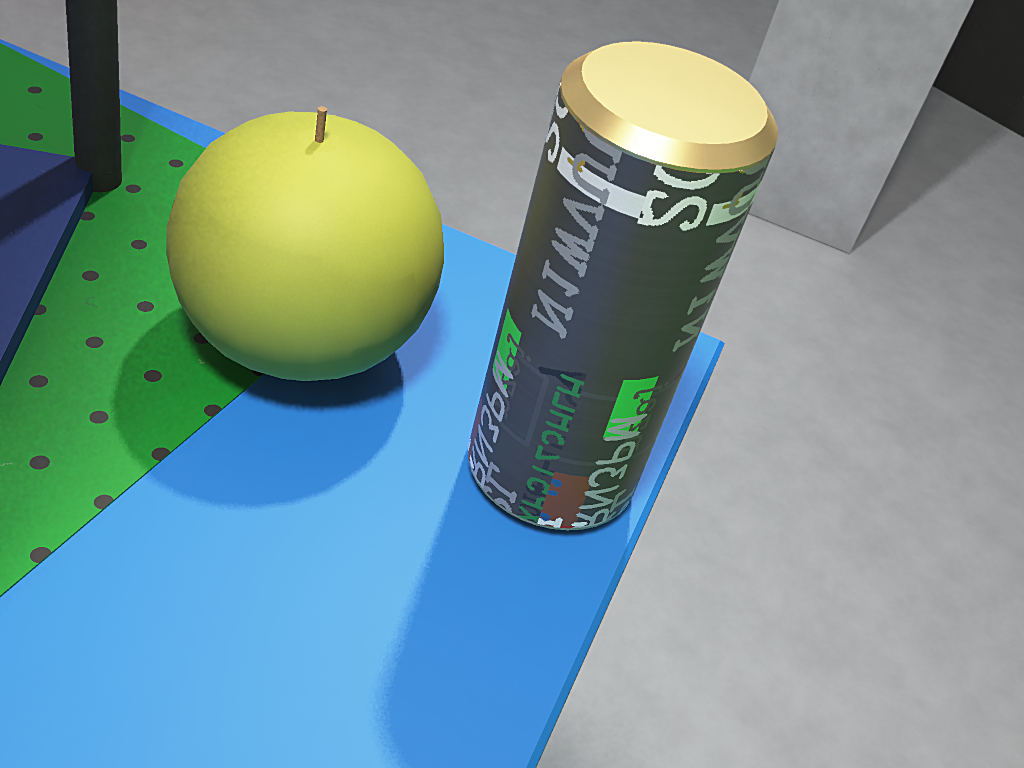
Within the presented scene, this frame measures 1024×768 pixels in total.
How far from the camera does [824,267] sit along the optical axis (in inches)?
82.90

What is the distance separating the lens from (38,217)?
0.393 metres

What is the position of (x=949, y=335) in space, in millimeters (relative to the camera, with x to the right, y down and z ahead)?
(749, -83, 2031)

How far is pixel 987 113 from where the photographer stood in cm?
268.1

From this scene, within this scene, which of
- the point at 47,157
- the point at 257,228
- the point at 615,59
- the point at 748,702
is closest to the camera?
the point at 615,59

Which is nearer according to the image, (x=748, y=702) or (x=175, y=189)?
(x=175, y=189)

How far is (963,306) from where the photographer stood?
210.4 cm

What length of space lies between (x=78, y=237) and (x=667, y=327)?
21.7 cm

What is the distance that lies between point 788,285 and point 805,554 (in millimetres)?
607

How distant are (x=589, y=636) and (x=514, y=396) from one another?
69 millimetres

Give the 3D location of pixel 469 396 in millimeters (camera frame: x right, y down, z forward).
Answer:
(-14, 4, 385)

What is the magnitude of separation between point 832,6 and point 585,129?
1799mm

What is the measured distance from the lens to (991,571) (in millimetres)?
1639

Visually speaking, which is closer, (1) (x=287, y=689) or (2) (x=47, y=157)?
(1) (x=287, y=689)

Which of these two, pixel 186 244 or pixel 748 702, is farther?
pixel 748 702

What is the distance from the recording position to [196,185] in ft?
1.092

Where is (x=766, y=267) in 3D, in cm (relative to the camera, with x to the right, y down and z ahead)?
(44.4, -20.3, 206.9)

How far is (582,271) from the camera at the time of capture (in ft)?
0.937

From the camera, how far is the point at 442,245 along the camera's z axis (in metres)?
0.358

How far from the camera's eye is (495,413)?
13.10 inches

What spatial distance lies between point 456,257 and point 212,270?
0.127 meters

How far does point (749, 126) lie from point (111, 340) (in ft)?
0.686

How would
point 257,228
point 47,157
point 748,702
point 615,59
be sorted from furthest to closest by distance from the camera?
point 748,702 > point 47,157 > point 257,228 > point 615,59
